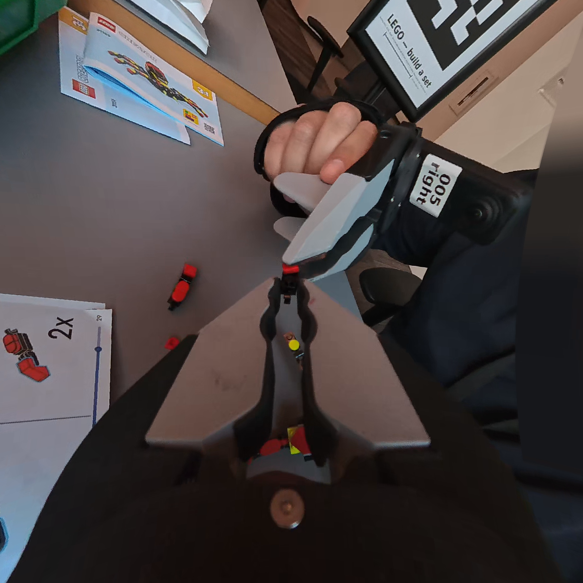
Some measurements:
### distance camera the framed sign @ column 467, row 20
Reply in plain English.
Roughly 54.9 cm from the viewpoint.

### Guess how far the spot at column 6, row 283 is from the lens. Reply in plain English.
It's roughly 14.8 cm from the lens.

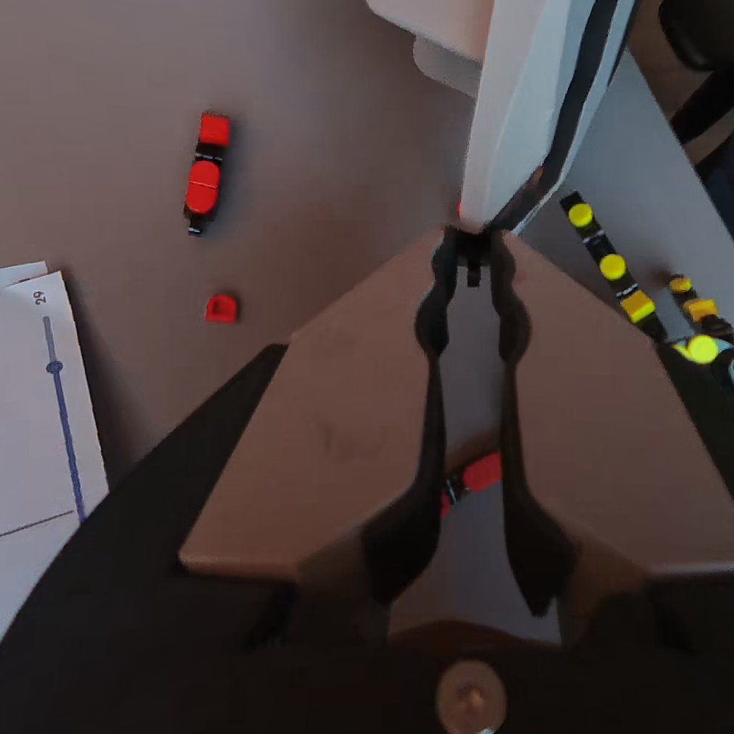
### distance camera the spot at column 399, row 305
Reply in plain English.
Roughly 10.4 cm from the viewpoint.

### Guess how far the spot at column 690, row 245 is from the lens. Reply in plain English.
It's roughly 23.9 cm from the lens.

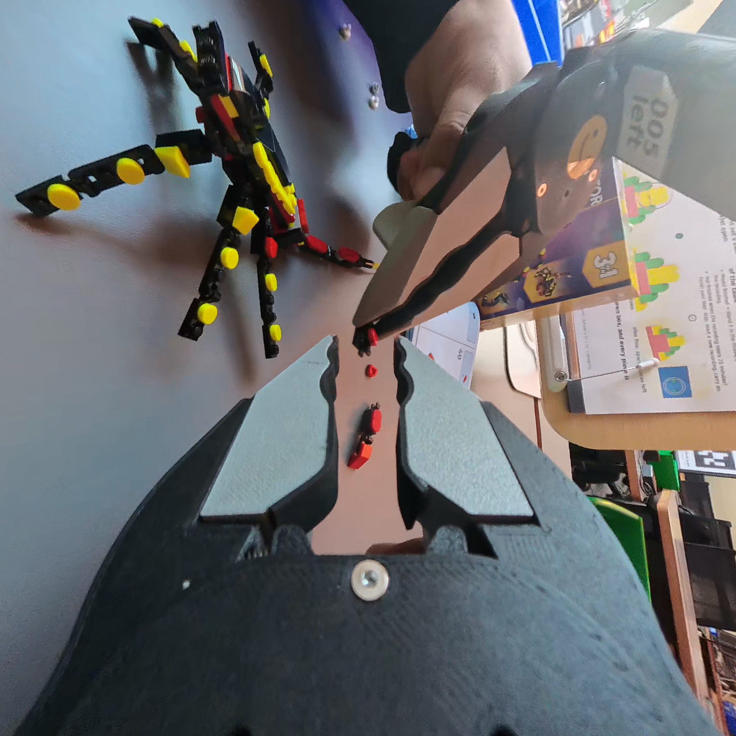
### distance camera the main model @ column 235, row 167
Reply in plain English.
Roughly 12.5 cm from the viewpoint.

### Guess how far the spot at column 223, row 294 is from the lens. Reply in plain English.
It's roughly 15.5 cm from the lens.

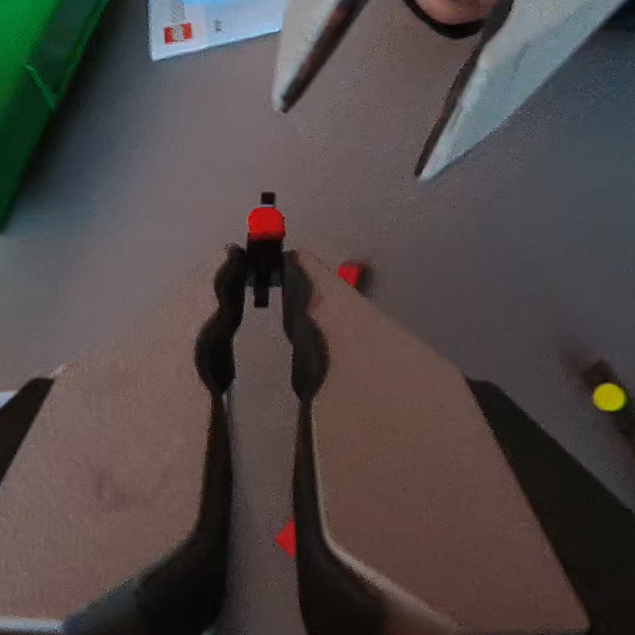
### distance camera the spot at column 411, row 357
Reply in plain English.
Roughly 10.1 cm from the viewpoint.

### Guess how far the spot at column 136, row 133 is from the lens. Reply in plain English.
It's roughly 31.2 cm from the lens.

